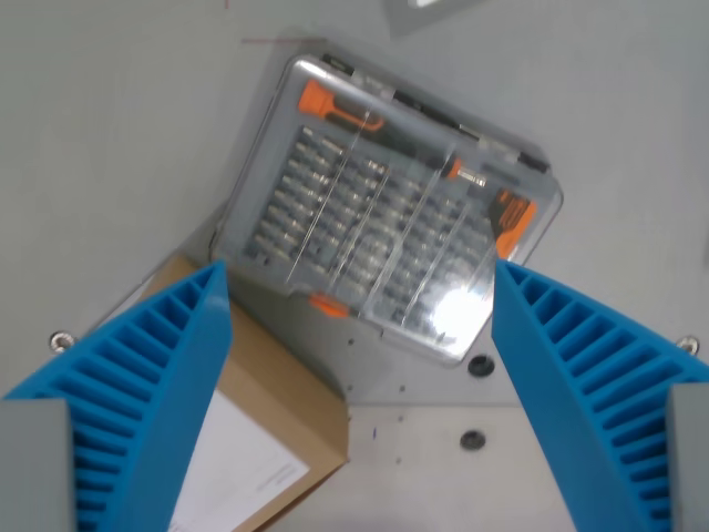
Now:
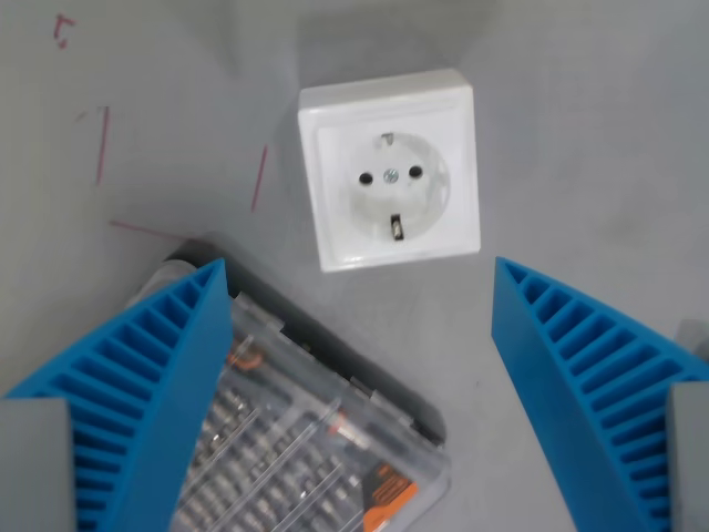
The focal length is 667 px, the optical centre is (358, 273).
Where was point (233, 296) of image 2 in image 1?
[349, 74]
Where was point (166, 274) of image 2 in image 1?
[299, 67]
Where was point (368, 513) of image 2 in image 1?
[499, 240]
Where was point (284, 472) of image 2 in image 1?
[420, 222]
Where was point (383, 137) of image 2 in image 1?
out of view
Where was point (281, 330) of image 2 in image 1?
[394, 96]
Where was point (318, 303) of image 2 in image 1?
[418, 70]
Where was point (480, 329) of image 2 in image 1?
[559, 59]
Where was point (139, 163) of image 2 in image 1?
out of view
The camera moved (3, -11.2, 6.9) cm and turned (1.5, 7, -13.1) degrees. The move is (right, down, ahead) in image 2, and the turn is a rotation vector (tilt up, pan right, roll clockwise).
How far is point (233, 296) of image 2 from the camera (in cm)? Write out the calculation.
Same point in image 1: (349, 74)
Lens distortion: small
With the camera's turn undone = (349, 74) rotated by (-1.5, -7, 13.1) degrees = (312, 86)
Disparity in y = 86 − 296 = -210 px
Pixels from centre = 86 − 273 = -187 px
Depth = (focal length × move down − pixels from centre × move ahead) ÷ disparity = (667 × (-11.2) − (-187) × 6.9) ÷ (-210) = (-7470.4 − (-1290.3)) ÷ (-210) = -6180.1 ÷ (-210) = 29.4 cm
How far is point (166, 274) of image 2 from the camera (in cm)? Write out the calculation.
Same point in image 1: (299, 67)
Lens distortion: small
With the camera's turn undone = (299, 67) rotated by (-1.5, -7, 13.1) degrees = (264, 66)
Disparity in y = 66 − 274 = -208 px
Pixels from centre = 66 − 273 = -207 px
Depth = (focal length × move down − pixels from centre × move ahead) ÷ disparity = (667 × (-11.2) − (-207) × 6.9) ÷ (-208) = (-7470.4 − (-1428.3)) ÷ (-208) = -6042.1 ÷ (-208) = 29.0 cm
